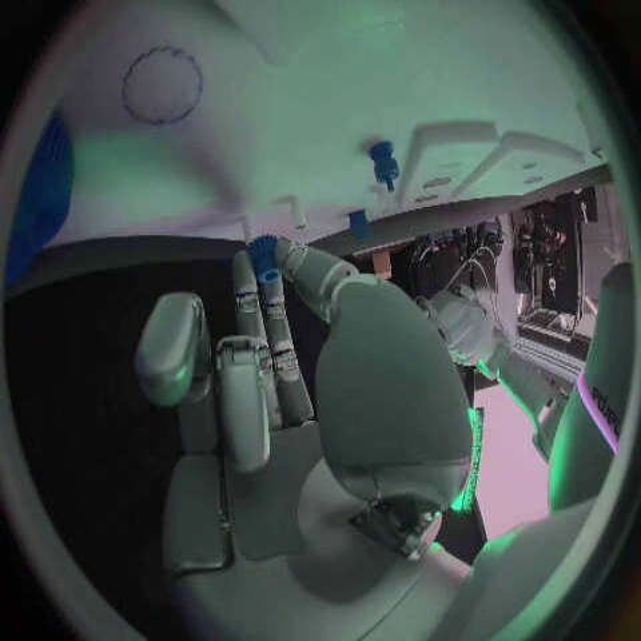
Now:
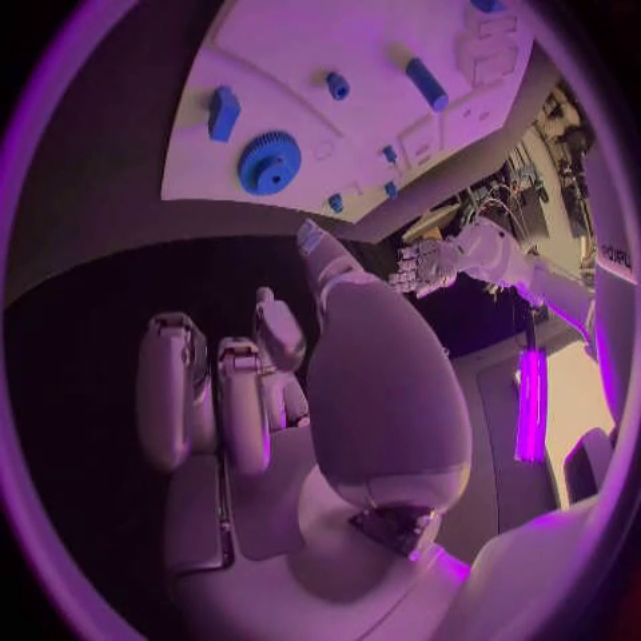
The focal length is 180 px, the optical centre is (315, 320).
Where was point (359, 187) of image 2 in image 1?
[303, 207]
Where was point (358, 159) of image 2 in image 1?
[306, 147]
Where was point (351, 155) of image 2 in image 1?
[287, 129]
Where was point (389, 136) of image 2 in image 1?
[400, 120]
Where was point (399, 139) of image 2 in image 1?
[419, 140]
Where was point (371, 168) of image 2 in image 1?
[335, 179]
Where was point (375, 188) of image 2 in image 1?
[333, 213]
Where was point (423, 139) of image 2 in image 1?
[453, 166]
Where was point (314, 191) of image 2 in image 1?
[191, 205]
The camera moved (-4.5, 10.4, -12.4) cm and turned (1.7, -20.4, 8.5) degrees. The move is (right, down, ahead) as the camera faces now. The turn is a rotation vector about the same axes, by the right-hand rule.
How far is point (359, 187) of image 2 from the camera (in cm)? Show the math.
Match in image 1: (303, 207)
Lens distortion: too large to triangulate
Depth by eye ≈ 26.8 cm
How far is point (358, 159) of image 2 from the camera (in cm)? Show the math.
Match in image 1: (306, 147)
Lens distortion: too large to triangulate
Depth by eye ≈ 19.8 cm
